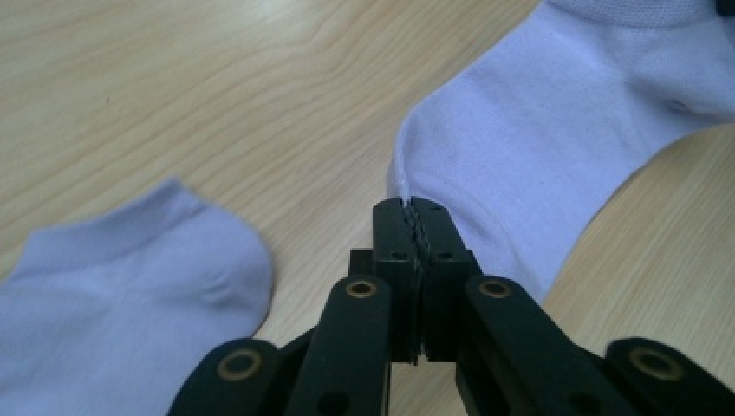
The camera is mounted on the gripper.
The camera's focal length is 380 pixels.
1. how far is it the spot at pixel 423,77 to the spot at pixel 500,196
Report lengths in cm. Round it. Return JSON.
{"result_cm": 8}
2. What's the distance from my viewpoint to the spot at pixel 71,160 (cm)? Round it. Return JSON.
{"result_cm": 16}
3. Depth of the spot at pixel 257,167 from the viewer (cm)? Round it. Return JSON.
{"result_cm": 17}
